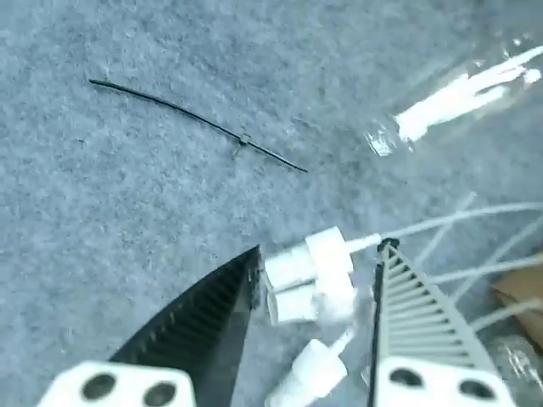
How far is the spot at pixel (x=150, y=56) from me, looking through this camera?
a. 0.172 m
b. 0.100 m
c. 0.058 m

a

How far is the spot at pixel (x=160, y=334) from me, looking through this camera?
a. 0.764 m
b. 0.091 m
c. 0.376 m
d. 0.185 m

b

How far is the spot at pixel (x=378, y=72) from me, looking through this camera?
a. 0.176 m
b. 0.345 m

a

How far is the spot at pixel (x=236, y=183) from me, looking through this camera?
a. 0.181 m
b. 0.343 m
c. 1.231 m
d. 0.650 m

a

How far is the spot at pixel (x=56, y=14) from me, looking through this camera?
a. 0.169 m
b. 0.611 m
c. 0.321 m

a

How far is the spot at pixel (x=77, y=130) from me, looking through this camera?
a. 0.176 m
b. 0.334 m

a

